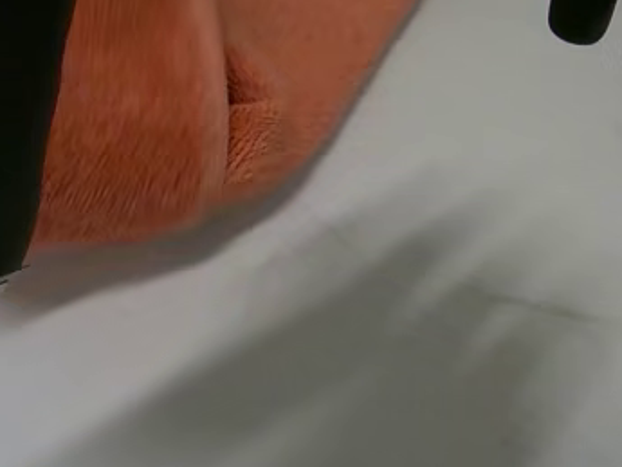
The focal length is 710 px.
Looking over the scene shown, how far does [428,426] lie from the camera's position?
19.7 centimetres

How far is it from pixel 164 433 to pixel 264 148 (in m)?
0.119

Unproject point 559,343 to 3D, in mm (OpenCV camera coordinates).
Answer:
(83, 37, 232)

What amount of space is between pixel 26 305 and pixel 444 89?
8.62 inches

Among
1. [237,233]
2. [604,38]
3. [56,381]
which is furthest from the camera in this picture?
[604,38]

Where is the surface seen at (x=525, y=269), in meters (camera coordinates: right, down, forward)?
(0.079, 0.013, 0.255)

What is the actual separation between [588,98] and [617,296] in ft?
0.514

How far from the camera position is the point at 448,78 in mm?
348

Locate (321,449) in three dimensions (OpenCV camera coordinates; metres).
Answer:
(0.003, 0.056, 0.184)

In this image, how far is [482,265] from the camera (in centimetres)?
25.1

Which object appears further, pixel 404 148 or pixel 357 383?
pixel 404 148

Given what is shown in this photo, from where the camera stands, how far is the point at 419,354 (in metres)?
0.215

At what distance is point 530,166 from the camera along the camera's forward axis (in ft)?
1.008

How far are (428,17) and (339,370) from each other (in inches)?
9.98

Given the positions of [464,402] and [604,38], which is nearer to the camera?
[464,402]

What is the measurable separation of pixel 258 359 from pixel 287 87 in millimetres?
138

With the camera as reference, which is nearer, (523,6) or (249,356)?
(249,356)

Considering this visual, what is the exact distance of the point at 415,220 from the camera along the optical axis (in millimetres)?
261

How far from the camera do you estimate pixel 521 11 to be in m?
0.440

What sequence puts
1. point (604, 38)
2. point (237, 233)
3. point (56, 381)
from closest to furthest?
point (56, 381)
point (237, 233)
point (604, 38)

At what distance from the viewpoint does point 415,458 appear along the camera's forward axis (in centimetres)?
18.8

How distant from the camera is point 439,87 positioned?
33.9 cm

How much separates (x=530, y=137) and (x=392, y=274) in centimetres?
13.0
